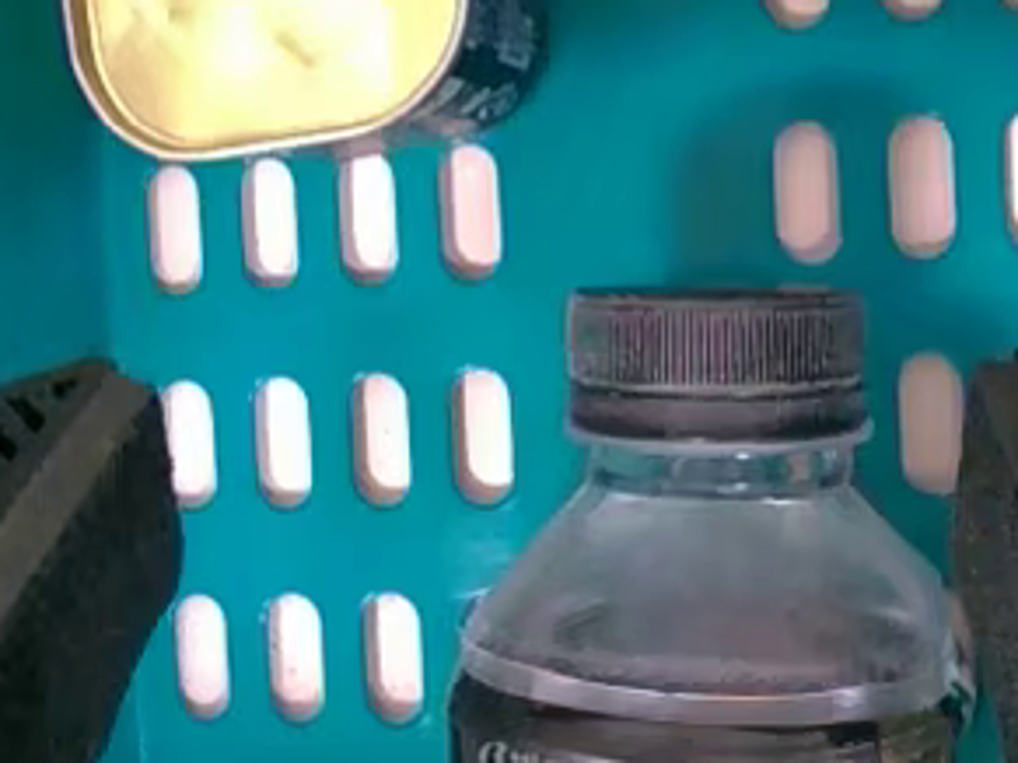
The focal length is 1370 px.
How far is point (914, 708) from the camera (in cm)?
15.9
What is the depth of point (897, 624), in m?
0.164
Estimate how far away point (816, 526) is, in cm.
16.7
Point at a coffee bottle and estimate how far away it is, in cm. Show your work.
Position in the image: (704, 680)
Edges: (453, 712), (960, 712)
Span in pixels = 960 − 453 = 507 px
Actual span ≈ 6.1 cm
Distance = focal length × actual span ÷ span in pixels = 1370 × 6.1 ÷ 507 = 16.5 cm
